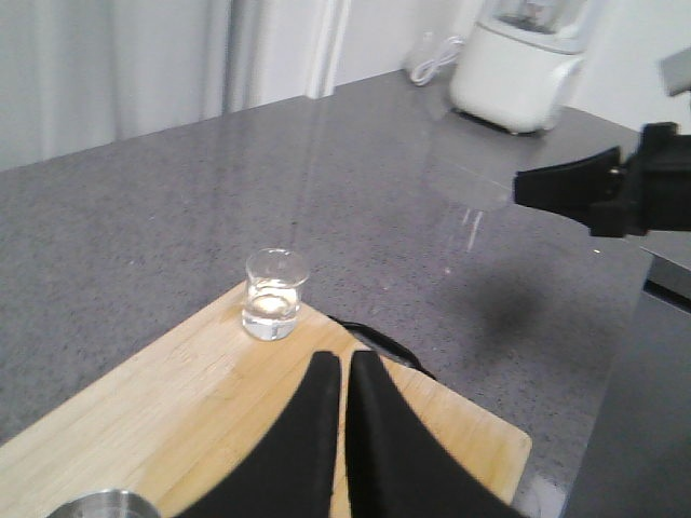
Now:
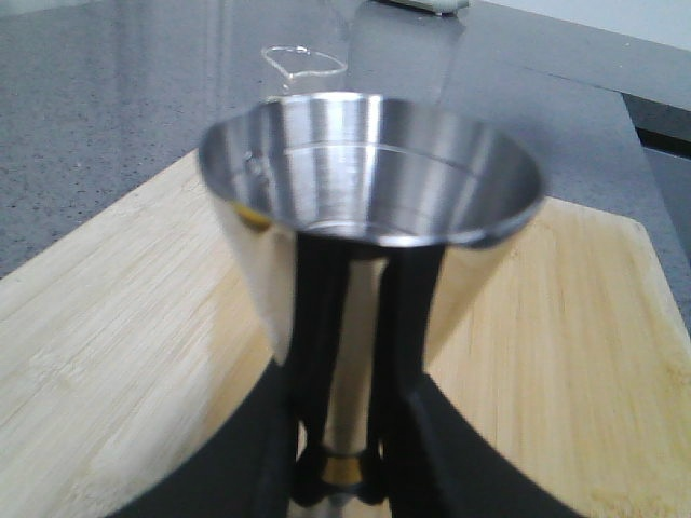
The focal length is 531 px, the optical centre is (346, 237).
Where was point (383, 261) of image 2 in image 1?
out of view
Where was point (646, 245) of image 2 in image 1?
[517, 466]
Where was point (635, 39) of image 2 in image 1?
out of view
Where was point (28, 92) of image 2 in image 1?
[114, 229]
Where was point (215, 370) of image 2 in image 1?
out of view
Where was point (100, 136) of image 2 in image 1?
[146, 280]
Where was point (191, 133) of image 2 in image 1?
[212, 281]
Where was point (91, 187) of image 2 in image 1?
[121, 333]
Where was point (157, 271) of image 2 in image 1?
[121, 432]
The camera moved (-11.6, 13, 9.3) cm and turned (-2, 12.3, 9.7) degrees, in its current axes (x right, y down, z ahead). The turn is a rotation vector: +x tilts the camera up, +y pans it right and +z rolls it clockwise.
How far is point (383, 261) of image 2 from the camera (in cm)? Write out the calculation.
Same point in image 1: out of view, so can't triangulate
Depth by eye ≈ 5.7 cm
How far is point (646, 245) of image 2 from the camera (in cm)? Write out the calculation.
Same point in image 1: (517, 466)
Lens distortion: small
With the camera's turn undone = (517, 466) rotated by (2, -12.3, -9.7) degrees = (428, 413)
Disparity in x = 428 - 646 = -218 px
Pixels from centre = 428 - 346 = 82 px
Depth = (focal length · move right - pixels from centre · move ahead) / disparity = (531 · (-11.6) - 82 · 9.3) / (-218) = (-6159.6 - 762.6) / (-218) = -6922.2 / (-218) = 31.8 cm
